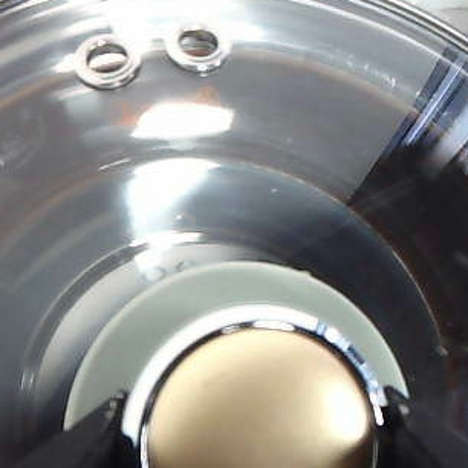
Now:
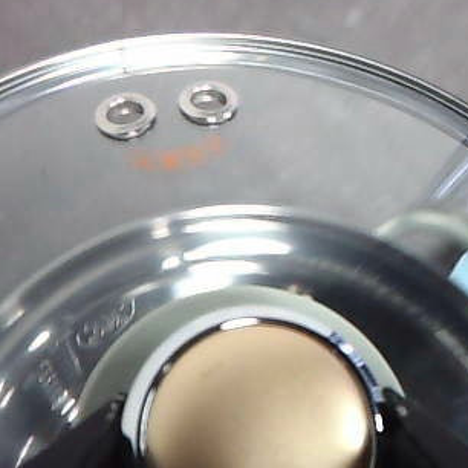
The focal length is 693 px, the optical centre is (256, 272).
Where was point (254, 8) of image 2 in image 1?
out of view
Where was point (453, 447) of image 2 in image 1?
on the gripper
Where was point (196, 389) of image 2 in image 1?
moved
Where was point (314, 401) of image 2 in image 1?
moved
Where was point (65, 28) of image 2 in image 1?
out of view
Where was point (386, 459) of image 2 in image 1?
on the gripper
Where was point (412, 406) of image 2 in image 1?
on the gripper
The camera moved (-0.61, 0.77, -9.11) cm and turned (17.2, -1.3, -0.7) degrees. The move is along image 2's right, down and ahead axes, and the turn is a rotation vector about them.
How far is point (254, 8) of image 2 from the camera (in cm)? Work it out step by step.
In image 1: out of view, so can't triangulate
Estimated depth ≈ 53.1 cm
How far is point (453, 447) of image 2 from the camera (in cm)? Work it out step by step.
In image 1: it moves with the camera, so can't triangulate
Estimated depth ≈ 10.5 cm
